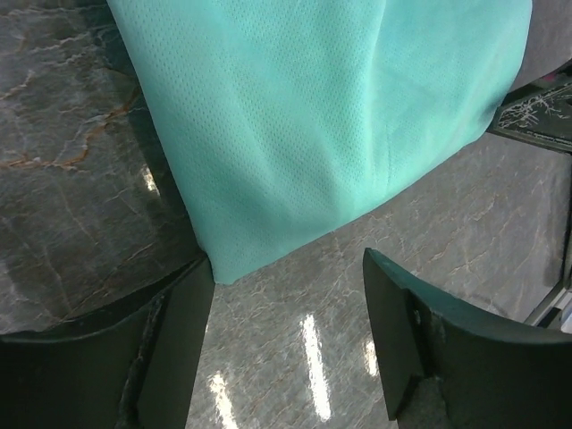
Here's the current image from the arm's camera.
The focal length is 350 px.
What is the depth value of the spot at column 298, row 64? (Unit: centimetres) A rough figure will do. It's about 13 cm away.
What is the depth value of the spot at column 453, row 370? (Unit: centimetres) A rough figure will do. It's about 7 cm away.
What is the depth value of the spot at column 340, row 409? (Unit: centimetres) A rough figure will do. It's about 23 cm away.
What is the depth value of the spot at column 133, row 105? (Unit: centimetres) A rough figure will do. It's about 13 cm away.
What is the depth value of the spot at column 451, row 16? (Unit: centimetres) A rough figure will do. It's about 17 cm away.
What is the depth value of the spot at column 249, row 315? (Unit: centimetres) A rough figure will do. It's about 17 cm away.
